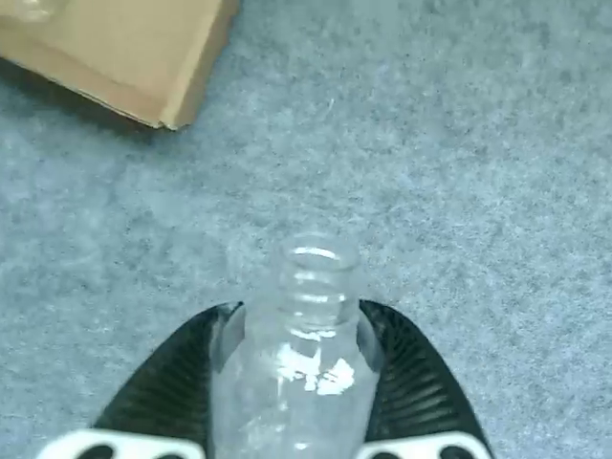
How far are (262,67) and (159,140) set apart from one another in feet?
0.202

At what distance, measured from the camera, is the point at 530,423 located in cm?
26.5

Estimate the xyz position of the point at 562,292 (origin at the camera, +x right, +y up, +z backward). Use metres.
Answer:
(0.137, -0.034, -0.241)

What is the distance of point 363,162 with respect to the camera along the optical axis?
21.7 centimetres

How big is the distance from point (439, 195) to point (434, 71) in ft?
0.199

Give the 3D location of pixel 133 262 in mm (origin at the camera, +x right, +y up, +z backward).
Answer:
(-97, -17, -228)

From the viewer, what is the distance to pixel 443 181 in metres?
0.221

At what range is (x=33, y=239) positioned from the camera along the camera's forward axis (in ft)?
0.732

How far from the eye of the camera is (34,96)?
0.204 metres

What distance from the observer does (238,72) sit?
20.3 centimetres

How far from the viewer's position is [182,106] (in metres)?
0.172

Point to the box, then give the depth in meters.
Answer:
(123, 57), 0.198 meters

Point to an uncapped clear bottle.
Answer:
(304,353)

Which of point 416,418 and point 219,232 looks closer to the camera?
point 416,418

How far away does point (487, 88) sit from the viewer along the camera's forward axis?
20.8 centimetres

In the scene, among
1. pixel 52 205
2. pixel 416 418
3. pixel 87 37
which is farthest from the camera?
pixel 52 205

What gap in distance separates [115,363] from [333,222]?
0.485ft

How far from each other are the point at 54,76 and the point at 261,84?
0.085 metres

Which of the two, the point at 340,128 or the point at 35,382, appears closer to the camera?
the point at 340,128
